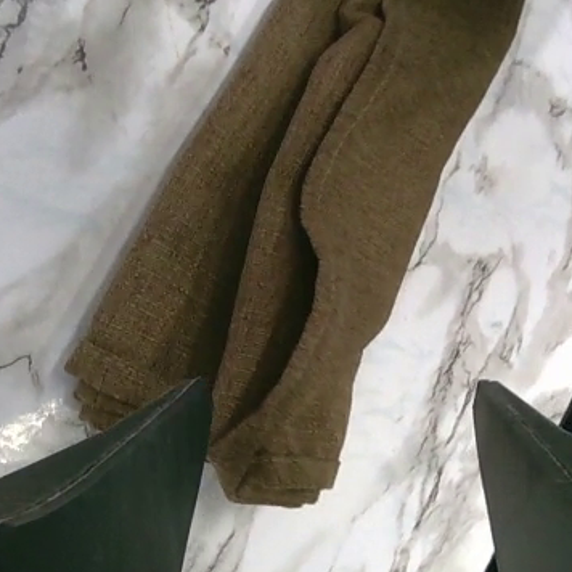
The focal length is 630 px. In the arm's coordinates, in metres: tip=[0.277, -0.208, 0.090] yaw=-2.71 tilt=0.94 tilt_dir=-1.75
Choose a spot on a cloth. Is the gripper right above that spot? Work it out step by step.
Cloth: pixel (257, 280)
Spot straight below the gripper: (262, 367)
Error right in the picture ~ 0.003 m
Error up in the picture ~ 0.025 m
Picture right, in the arm's axes = (cos(yaw), sin(yaw)) = (cos(-2.71), sin(-2.71)) = (-0.908, -0.418)
Picture up, in the arm's axes = (-sin(yaw), cos(yaw)) = (0.418, -0.908)
Move = error right * picture right + error up * picture up = 0.003 * (-0.908, -0.418) + 0.025 * (0.418, -0.908) = (0.008, -0.024) m
Target = tip + move = (0.277, -0.208) + (0.008, -0.024) = (0.285, -0.232) m
Distance to move = sqrt(0.008**2 + (-0.024)**2) = 0.025 m
Lined up (within 0.02 m)? 0.025 >= 0.02, so no
